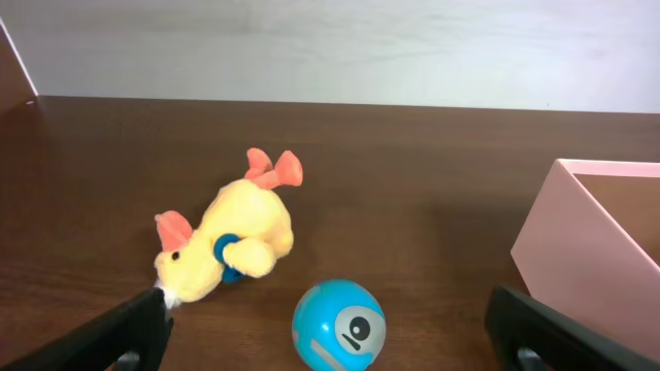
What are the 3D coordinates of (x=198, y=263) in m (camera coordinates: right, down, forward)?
(-0.097, 0.056, 0.243)

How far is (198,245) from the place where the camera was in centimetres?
24.8

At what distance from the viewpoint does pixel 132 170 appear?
0.41 meters

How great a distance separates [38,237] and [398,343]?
34.2cm

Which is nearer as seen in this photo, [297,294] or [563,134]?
[297,294]

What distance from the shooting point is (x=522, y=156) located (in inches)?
18.05

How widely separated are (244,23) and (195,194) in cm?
31.4

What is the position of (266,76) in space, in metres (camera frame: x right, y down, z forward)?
(-0.113, -0.191, 0.582)

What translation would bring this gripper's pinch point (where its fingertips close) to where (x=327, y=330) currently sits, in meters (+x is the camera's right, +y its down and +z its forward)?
(-0.001, 0.047, 0.091)

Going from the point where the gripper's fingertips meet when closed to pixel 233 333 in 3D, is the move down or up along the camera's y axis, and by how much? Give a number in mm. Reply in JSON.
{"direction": "down", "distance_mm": 73}

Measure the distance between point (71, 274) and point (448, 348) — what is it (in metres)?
0.31

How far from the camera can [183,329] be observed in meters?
0.24

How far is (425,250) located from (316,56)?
1.272 ft

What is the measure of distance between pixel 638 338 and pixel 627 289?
0.083 ft

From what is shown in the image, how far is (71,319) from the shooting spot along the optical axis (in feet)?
0.81

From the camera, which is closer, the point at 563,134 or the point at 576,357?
the point at 576,357

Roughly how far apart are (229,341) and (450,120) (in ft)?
1.53

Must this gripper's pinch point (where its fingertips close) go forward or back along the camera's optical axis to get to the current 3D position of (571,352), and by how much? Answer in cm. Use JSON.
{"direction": "back", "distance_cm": 3.2}

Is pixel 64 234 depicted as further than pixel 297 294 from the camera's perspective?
Yes

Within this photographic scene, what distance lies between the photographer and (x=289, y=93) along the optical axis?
0.60 m

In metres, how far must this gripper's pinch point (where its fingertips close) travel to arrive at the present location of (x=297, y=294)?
0.18

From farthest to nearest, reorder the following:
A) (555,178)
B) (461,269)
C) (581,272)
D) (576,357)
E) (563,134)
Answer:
(563,134) → (461,269) → (555,178) → (581,272) → (576,357)

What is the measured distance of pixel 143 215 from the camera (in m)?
0.34

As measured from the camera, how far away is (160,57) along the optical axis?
1.874 feet

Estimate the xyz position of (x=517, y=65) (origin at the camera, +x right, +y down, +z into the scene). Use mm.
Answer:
(308, -200, 550)

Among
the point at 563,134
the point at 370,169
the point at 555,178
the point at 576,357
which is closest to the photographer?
the point at 576,357

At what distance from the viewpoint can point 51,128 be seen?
0.51 meters
